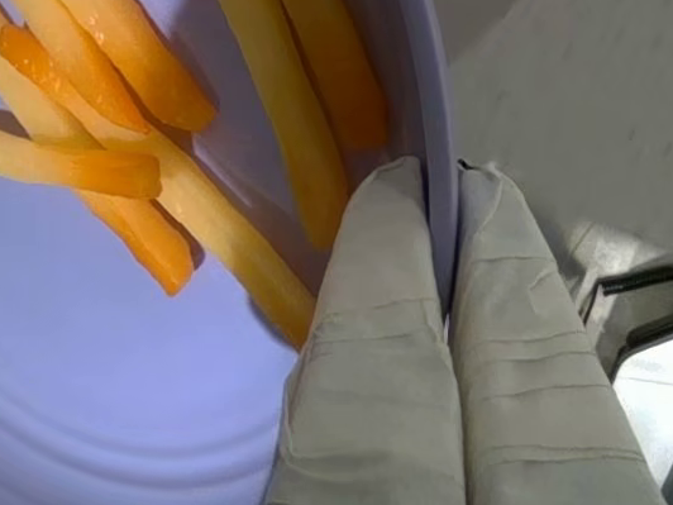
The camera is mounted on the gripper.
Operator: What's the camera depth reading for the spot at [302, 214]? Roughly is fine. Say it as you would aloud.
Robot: One hundred forty-nine millimetres
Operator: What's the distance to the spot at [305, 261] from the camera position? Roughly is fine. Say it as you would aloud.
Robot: One hundred fifty-nine millimetres
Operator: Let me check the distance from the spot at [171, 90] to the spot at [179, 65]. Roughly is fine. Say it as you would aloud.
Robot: Six millimetres
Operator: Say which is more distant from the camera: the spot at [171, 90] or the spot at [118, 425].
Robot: The spot at [118, 425]
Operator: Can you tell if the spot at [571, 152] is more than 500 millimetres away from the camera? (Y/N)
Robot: N
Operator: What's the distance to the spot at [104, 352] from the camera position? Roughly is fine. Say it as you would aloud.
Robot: One hundred ninety-seven millimetres
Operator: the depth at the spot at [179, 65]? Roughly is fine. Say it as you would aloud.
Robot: One hundred sixty-two millimetres
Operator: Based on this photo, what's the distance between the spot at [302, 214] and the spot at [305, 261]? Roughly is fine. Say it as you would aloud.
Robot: Thirteen millimetres
